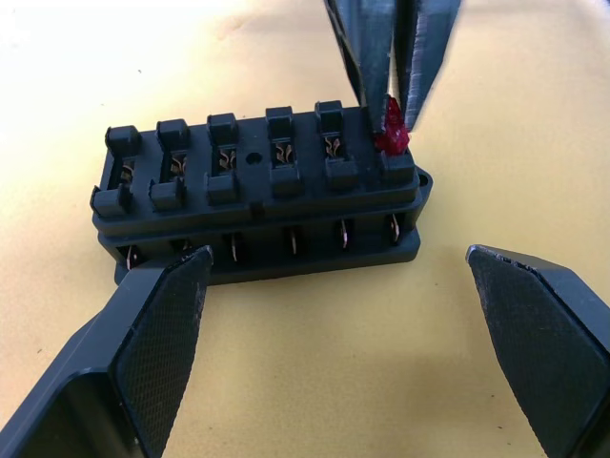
Q1. what depth is the red fuse at column 391, row 136 at
Use centimetres.
A1. 9.6cm.

Q2. Camera distance of the spot at pixel column 401, row 22? Use centimetres.
A2. 8.7cm.

Q3. Tell me if the spot at pixel column 554, row 320 is beyond 4.4cm from the camera.
A3. Yes.

Q4. I need to know which is nearer the camera, the spot at pixel column 401, row 31 or the spot at pixel column 594, row 27.
A4. The spot at pixel column 401, row 31.

Q5. Quick sanity check: the spot at pixel column 431, row 319 more than 20cm out from the camera?
A5. No.

